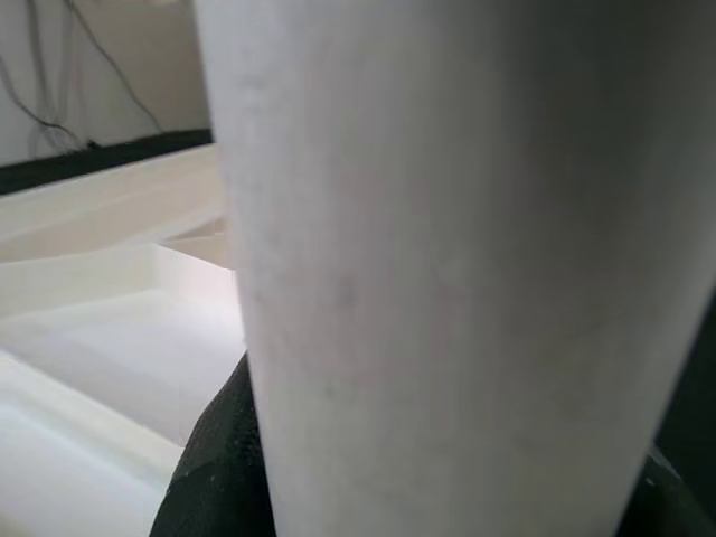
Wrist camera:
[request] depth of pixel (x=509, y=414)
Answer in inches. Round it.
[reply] 2 inches
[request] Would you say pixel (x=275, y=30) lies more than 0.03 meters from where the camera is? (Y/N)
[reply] Y
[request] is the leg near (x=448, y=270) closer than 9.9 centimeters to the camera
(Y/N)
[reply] Y
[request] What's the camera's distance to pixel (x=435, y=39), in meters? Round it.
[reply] 0.04 meters
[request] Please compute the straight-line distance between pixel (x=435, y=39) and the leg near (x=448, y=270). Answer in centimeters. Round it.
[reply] 2 centimeters
